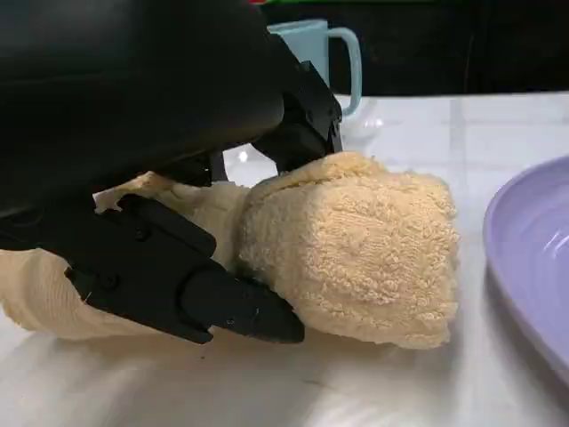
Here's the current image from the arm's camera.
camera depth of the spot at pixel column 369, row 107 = 415 millimeters.
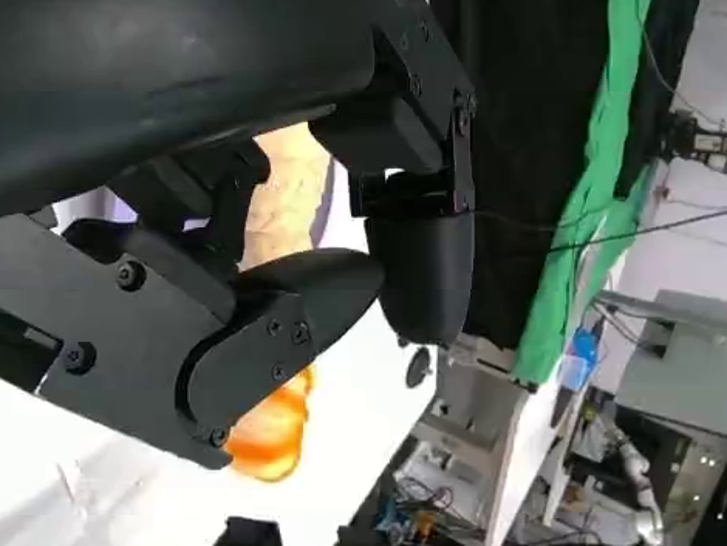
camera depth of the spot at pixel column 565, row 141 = 922 millimeters.
